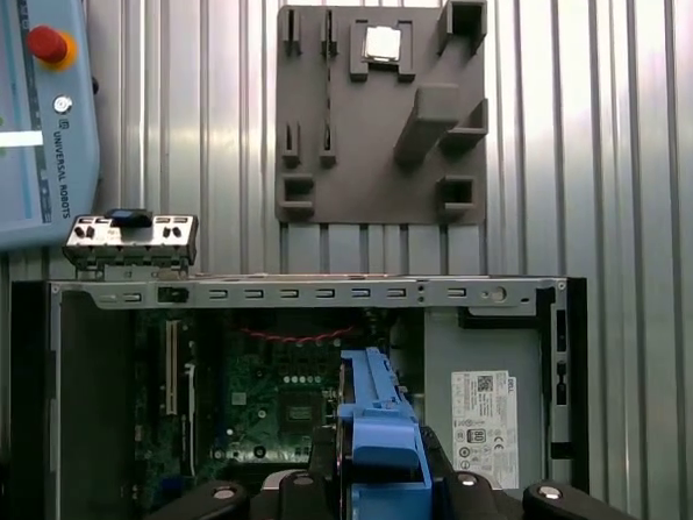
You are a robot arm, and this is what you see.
> Give an estimate of the distance between the surface at <154, 115> and the surface at <390, 268>. (Unit: centimeters)
28.0 cm.
> At what distance from the camera does the surface at <390, 268> appear? (Unit: centimeters)
45.5 cm.
> What distance separates the surface at <559, 436> from the camera? (Unit: centimeters)
28.9 cm.
